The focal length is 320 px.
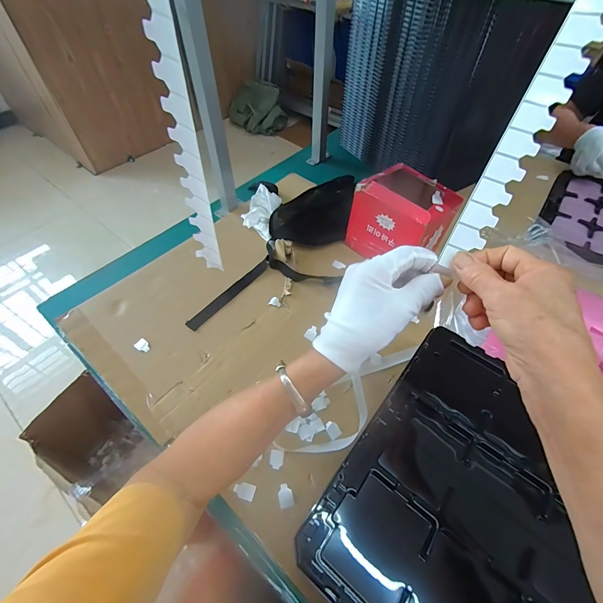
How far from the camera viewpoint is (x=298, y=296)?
0.589 m

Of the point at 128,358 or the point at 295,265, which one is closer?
the point at 128,358

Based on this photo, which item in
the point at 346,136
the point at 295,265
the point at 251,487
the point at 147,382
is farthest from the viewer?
the point at 346,136

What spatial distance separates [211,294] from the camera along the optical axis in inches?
23.17

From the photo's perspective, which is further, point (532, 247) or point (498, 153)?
point (532, 247)

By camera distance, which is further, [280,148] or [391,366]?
[280,148]

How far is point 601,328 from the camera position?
53.3 cm

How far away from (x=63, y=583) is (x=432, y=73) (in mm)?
824

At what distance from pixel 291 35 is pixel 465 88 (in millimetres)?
2009

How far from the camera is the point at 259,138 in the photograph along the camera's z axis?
2.161 m

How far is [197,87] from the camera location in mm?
531

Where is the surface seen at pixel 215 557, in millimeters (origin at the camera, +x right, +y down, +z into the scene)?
(-99, 294, 362)

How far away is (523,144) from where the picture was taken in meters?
0.244

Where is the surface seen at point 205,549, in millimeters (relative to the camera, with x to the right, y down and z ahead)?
(-111, 285, 363)

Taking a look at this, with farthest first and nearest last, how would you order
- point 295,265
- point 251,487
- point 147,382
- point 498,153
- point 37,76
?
point 37,76
point 295,265
point 147,382
point 251,487
point 498,153

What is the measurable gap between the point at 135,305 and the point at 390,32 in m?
0.729

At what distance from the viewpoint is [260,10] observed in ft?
6.129

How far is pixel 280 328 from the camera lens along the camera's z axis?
0.551 meters

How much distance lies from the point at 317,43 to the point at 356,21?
0.101m

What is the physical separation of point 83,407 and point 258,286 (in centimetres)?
75.5

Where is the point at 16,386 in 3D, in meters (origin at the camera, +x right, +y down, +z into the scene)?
(-1.135, 0.340, 1.254)

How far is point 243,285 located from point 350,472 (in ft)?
1.256

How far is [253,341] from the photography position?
1.762ft
